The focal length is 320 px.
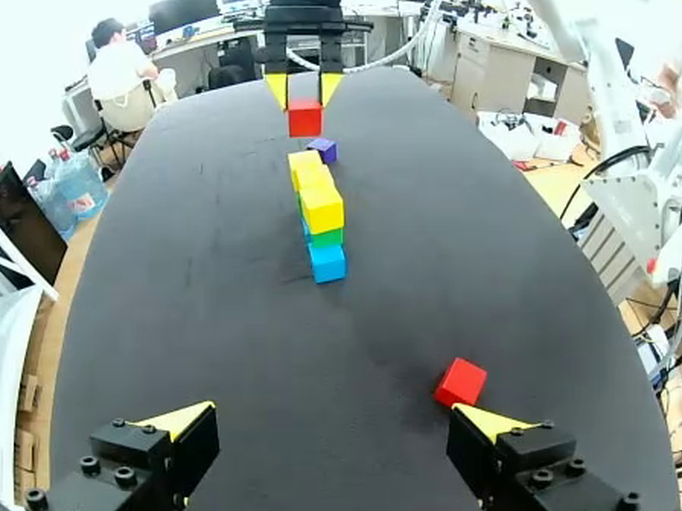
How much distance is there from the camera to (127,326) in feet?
0.945

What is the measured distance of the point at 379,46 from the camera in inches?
102.78

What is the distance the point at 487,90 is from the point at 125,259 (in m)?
2.192

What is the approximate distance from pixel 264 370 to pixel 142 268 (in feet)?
0.699

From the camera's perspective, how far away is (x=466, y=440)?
0.087 m

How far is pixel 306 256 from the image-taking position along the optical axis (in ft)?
1.134

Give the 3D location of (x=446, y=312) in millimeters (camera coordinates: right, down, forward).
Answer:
(103, 54, 296)

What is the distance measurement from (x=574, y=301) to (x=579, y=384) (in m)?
0.102

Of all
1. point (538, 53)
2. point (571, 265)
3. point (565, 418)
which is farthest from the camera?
point (538, 53)

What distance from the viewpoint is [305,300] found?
1.011 ft

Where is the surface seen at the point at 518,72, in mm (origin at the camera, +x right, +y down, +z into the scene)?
(1179, -1266, 1655)

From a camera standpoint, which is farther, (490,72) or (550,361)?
(490,72)

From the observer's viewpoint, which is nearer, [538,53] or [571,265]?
[571,265]

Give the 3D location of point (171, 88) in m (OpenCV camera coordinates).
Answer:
(-1.126, -1.173, 1.752)

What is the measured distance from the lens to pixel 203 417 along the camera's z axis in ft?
0.295

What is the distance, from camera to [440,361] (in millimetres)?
264

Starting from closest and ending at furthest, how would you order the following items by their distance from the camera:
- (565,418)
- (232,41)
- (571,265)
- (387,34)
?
(565,418)
(571,265)
(232,41)
(387,34)

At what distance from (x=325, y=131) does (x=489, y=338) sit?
42.1cm

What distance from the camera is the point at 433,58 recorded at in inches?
89.34

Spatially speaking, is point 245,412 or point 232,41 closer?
point 245,412

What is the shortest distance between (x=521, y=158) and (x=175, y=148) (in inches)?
83.57

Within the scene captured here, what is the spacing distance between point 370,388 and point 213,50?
3.035 meters

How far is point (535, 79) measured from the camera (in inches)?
71.98
